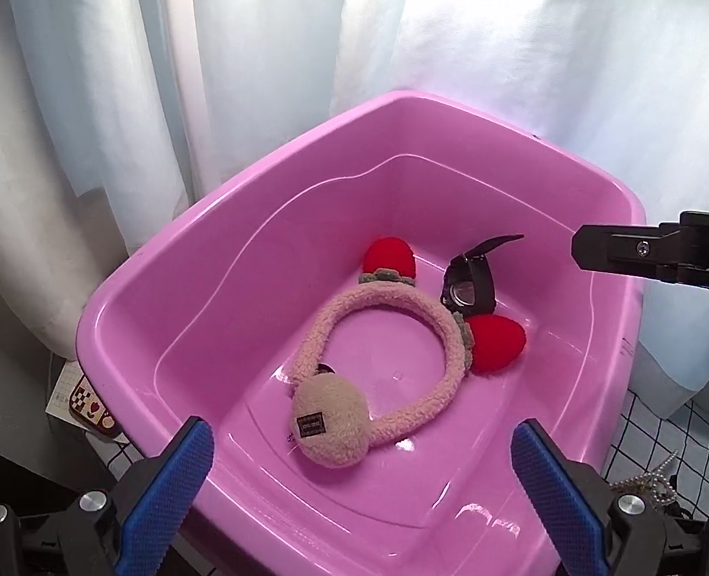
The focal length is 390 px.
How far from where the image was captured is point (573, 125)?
0.300 meters

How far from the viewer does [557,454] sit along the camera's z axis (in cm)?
8.4

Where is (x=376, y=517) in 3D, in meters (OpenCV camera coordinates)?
(0.017, 0.185, 0.277)

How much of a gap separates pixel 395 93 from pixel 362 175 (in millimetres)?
87

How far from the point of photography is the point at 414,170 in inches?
15.30

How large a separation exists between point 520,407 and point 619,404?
15.9 centimetres

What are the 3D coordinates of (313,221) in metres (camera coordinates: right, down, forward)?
(-0.034, -0.056, 0.325)

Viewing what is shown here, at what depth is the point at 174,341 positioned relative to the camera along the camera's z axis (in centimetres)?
23.6

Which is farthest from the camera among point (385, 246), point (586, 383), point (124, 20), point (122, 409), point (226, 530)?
point (385, 246)

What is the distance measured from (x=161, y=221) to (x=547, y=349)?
1.322 ft

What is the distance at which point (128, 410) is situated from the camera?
13.9 cm

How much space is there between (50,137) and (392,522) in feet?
1.572

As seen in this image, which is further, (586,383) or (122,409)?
(586,383)

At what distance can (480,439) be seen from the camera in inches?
12.61

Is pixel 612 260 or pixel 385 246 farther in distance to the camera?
pixel 385 246

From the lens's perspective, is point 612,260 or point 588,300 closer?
point 612,260

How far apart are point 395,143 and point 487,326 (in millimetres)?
200

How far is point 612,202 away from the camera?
275mm

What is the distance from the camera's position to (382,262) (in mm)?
409

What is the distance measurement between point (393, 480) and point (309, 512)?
75 mm

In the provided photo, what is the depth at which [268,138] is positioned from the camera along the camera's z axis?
443 mm

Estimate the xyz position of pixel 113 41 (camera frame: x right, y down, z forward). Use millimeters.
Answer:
(-189, -197, 217)

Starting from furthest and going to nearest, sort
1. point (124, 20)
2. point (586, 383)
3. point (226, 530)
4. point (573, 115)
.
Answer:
point (573, 115)
point (124, 20)
point (586, 383)
point (226, 530)
